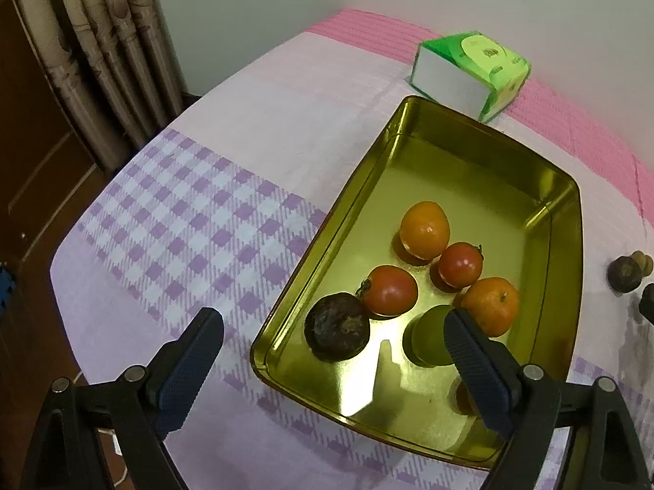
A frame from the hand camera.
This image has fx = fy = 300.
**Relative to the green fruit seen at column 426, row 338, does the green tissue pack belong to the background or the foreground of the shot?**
the background

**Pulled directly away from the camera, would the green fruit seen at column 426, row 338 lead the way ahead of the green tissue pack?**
no

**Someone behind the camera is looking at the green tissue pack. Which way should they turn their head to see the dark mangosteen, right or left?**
left

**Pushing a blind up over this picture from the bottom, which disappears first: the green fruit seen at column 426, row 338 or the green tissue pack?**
the green fruit

